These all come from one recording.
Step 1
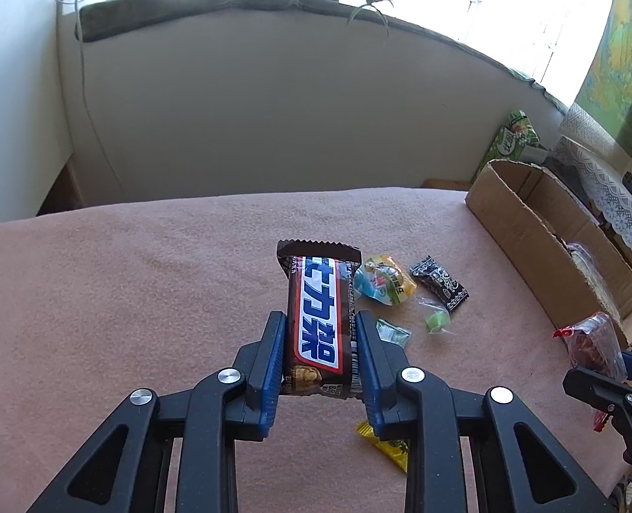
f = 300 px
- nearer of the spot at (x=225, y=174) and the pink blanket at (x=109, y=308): pink blanket at (x=109, y=308)
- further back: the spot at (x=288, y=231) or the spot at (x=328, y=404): spot at (x=288, y=231)
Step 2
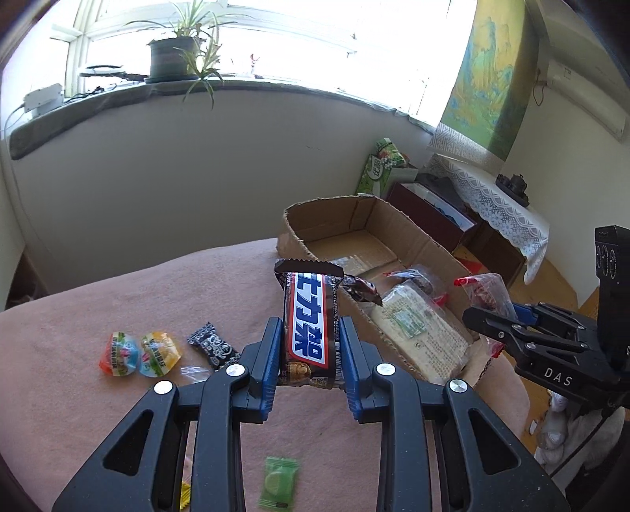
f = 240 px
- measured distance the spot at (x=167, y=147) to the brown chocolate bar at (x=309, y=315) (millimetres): 563
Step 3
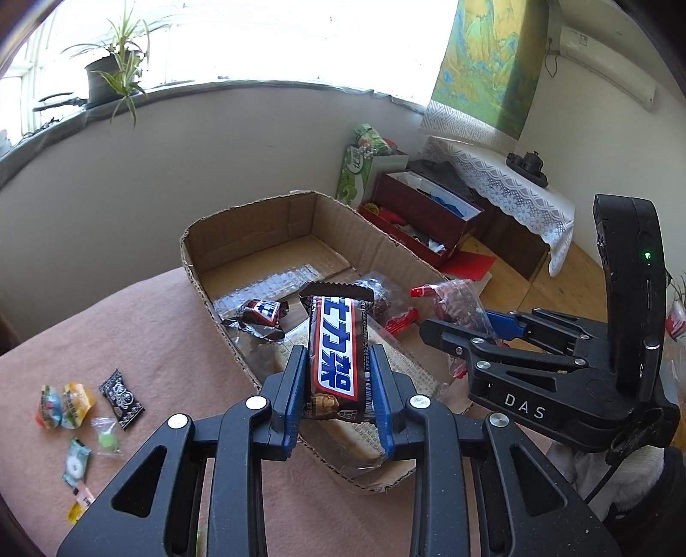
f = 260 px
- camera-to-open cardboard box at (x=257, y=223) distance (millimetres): 273
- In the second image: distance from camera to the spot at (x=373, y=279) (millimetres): 296
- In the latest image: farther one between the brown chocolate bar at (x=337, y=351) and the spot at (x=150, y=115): spot at (x=150, y=115)
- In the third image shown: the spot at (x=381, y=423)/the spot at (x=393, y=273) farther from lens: spot at (x=393, y=273)
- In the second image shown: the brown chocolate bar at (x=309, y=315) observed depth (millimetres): 112
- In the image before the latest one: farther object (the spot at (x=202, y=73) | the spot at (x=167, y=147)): spot at (x=167, y=147)
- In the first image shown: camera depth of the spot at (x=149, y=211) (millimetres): 223
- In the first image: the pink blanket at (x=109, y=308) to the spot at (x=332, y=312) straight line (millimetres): 151
